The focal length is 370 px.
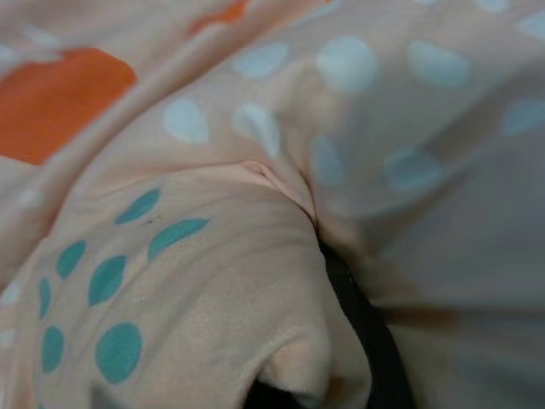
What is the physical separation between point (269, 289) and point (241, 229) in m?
0.017

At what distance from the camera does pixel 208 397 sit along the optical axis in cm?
5.4

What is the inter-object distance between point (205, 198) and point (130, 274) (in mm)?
26

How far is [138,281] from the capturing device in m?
0.069

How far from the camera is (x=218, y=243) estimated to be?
0.231 ft

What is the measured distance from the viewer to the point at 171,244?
0.074 metres

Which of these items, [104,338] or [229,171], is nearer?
[104,338]

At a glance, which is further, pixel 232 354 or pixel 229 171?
pixel 229 171

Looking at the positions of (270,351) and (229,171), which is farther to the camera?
(229,171)

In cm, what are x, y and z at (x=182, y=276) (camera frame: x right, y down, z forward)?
(-1.6, 1.3, 6.6)

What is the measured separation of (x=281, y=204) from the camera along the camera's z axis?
3.47 inches

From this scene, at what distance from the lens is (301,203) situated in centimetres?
9.4

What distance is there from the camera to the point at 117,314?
0.066 m

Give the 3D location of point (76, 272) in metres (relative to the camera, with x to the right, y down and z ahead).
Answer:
(-0.046, 0.016, 0.087)

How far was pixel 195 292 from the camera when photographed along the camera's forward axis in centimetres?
6.3

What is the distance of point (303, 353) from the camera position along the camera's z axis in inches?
2.15

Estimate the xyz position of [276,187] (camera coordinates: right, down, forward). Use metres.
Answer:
(0.001, -0.004, 0.094)

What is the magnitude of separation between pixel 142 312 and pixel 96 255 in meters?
0.029

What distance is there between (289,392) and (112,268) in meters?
0.046
